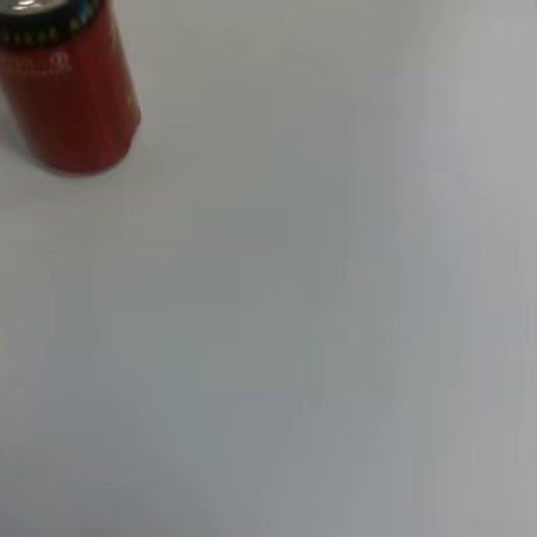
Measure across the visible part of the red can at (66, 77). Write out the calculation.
Real span ≈ 6.2 cm
Edge pixels: (6, 93), (126, 62)
Span in pixels = √((126 − 6)² + (93 − 62)²) = 124 px
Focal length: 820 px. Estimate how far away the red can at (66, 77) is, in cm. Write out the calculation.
Distance = focal length × real span / span in pixels = 820 × 6.2 / 124 = 41.0 cm
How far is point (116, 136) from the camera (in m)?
0.45
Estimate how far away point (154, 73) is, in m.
0.50
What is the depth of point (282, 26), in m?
0.52
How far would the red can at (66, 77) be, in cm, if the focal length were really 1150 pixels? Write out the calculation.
Distance = focal length × real span / span in pixels = 1150 × 6.2 / 124 = 57.5 cm
